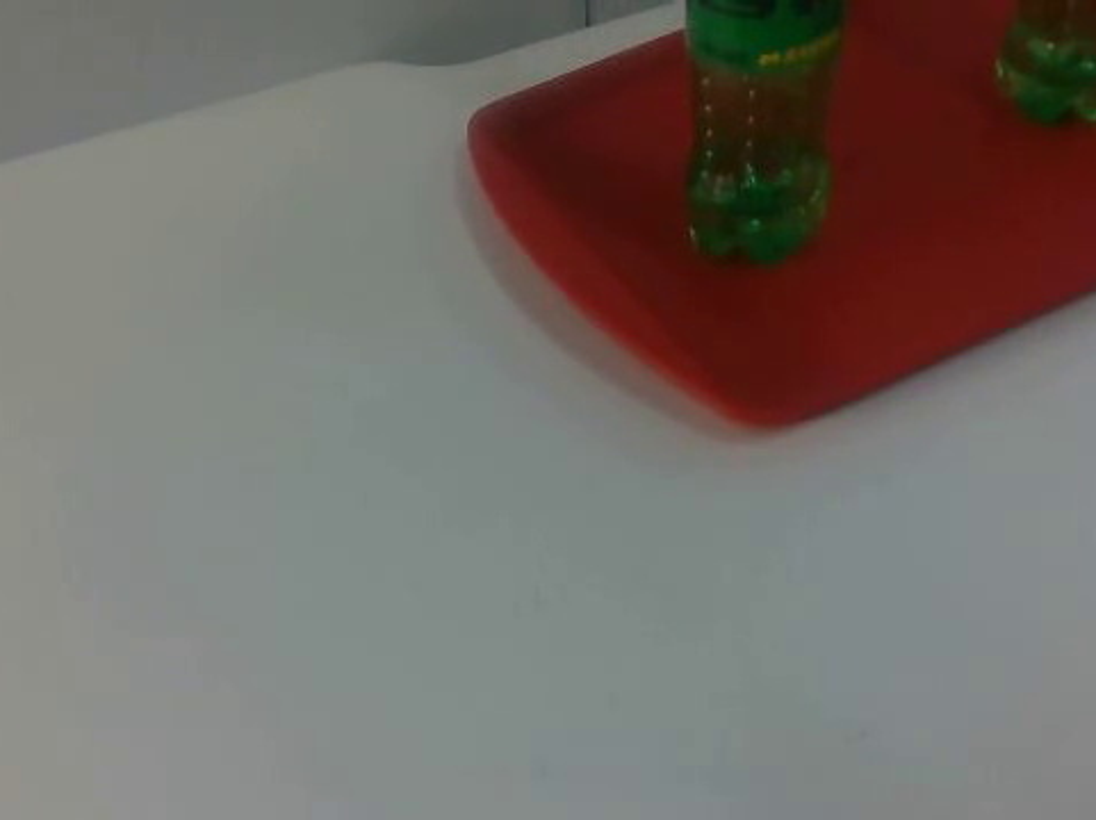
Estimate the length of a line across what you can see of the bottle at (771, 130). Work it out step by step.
Physical size ~ 5.0 cm
Endpoints: (698, 130), (823, 130)
Size in pixels = 823 - 698 = 125 px
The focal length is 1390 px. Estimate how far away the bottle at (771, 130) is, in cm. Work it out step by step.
Depth = focal length * physical size / size in pixels = 1390 * 5.0 / 125 = 55.6 cm
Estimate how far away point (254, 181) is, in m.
0.686
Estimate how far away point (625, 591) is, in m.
0.505
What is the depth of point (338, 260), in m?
0.641
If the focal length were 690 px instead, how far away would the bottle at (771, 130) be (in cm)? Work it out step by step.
Depth = focal length * physical size / size in pixels = 690 * 5.0 / 125 = 27.6 cm
